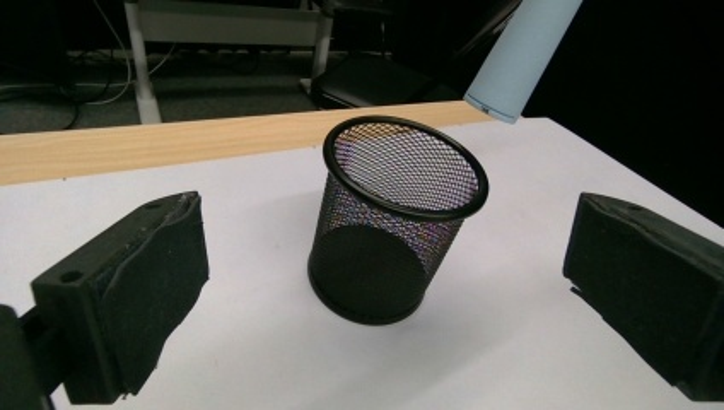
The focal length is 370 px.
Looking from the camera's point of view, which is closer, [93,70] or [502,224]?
[502,224]

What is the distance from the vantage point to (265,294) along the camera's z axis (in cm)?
23.2

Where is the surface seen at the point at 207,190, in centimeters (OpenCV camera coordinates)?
(-12.1, -1.2, 29.0)

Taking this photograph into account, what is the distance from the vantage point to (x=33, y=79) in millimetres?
1338

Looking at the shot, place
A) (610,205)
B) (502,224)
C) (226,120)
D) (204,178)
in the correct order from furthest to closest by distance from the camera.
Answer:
(226,120), (502,224), (204,178), (610,205)

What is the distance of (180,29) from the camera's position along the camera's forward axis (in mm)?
1377

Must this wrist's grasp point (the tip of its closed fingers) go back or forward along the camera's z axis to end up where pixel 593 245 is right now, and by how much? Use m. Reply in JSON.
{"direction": "back", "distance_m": 0.026}

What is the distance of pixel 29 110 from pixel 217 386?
161.7cm

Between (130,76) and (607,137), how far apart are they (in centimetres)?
174.1

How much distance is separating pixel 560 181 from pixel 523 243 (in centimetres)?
14.2

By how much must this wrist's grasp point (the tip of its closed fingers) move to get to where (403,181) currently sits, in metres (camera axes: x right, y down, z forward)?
(0.018, -0.018, 0.139)

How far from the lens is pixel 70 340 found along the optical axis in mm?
57

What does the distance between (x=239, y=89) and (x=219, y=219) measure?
1.62 metres

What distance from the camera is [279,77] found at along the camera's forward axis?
6.248 ft

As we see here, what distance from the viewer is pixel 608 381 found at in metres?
0.24

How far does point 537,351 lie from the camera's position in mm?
244

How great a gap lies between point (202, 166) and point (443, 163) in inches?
7.88

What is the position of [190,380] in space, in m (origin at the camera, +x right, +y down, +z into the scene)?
(-0.086, 0.088, 0.186)

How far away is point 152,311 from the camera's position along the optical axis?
7.0 cm

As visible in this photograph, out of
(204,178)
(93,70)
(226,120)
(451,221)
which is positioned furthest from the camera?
(93,70)

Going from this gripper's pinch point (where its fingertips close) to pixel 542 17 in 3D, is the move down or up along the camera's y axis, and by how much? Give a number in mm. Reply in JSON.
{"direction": "up", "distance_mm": 90}

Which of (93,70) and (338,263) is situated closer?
(338,263)

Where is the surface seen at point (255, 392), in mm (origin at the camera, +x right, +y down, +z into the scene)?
(-54, 95, 188)

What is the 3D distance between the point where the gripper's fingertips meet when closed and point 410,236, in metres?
0.07

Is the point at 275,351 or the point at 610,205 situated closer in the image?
the point at 610,205

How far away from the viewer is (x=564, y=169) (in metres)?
0.44
